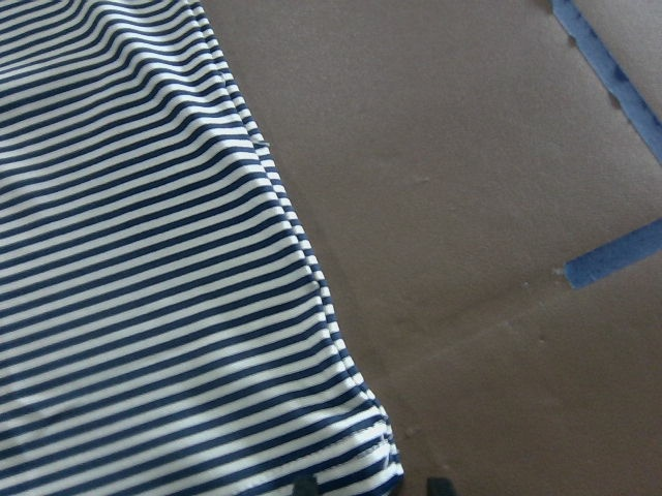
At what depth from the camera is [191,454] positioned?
0.161 meters

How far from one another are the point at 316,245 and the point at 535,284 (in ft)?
0.265

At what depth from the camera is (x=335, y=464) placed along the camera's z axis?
15.7cm

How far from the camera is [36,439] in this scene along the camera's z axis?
0.166m

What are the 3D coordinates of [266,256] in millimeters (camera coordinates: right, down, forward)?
(-25, 4, 179)

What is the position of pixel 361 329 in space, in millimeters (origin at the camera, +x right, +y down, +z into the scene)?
(10, 30, 171)

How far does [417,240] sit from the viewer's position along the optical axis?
0.587 feet

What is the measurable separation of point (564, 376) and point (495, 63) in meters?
0.126

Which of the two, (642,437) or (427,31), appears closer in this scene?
(642,437)

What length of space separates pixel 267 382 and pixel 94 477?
0.215 feet

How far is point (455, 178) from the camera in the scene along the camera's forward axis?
18.5 cm

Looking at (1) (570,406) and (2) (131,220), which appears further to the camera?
(2) (131,220)

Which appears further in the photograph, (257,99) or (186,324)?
(257,99)

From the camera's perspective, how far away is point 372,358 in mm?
168

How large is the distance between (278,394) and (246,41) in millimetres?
149

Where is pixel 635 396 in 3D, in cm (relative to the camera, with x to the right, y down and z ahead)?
(10.1, 5.0, 15.9)

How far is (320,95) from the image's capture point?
0.653ft

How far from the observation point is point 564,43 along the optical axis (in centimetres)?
19.8

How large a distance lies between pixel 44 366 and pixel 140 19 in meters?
0.152

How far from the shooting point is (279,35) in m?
0.209

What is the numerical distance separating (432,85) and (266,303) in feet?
0.365
